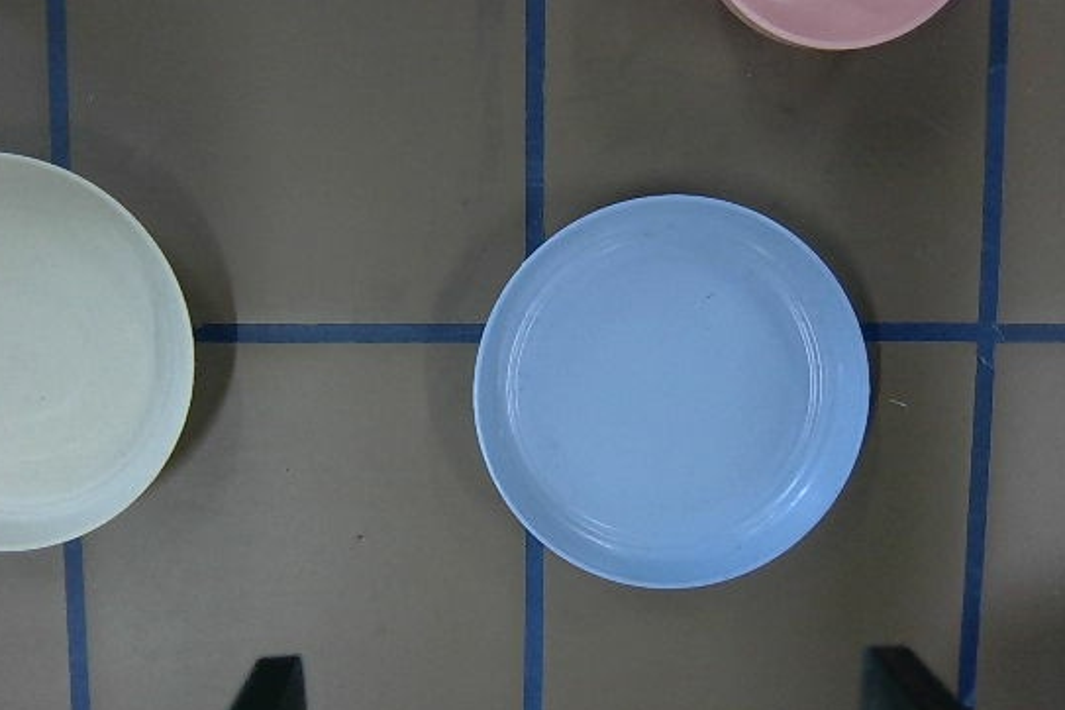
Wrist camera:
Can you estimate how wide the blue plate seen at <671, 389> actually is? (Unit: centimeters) about 20.4 cm
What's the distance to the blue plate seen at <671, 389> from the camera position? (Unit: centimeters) about 48.4 cm
